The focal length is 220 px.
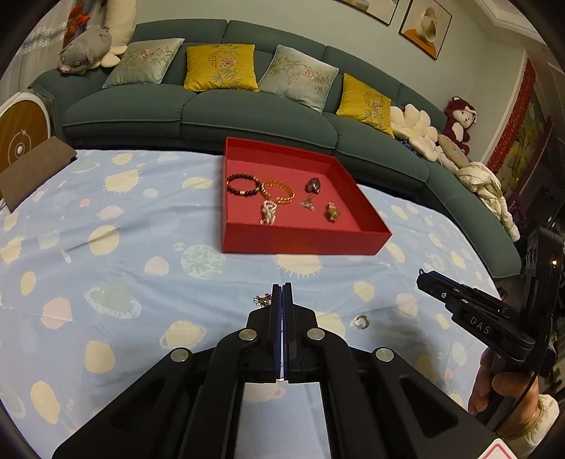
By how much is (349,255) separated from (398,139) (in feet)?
4.396

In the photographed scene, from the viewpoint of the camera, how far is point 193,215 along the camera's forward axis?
27.8cm

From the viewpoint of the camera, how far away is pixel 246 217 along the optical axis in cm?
30.6

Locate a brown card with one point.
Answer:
[31, 169]

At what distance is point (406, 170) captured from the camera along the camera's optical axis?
3.470 ft

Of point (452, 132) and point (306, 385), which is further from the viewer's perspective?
point (452, 132)

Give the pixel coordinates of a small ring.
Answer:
(361, 321)

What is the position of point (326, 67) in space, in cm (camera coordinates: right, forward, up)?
(26.6, 104.7, 105.7)

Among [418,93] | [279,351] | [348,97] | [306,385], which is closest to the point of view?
[279,351]

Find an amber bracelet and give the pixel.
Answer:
[277,192]

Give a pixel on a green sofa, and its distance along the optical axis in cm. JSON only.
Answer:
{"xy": [247, 113], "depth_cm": 80.5}

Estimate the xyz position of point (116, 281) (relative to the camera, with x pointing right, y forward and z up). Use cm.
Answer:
(-17.8, 17.9, -4.7)

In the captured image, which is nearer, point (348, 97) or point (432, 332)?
point (432, 332)

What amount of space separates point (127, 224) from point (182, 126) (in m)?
0.733

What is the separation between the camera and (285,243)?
10.33 inches

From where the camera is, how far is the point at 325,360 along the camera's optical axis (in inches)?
2.52

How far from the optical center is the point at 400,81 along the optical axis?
132.4cm

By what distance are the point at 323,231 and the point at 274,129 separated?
0.735 meters

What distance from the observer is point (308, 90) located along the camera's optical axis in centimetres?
105.9

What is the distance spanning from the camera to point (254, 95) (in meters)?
0.936

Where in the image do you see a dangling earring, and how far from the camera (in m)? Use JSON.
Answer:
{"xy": [262, 300], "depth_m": 0.222}

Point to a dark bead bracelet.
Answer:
(243,185)

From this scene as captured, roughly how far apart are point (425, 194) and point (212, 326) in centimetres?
137.7
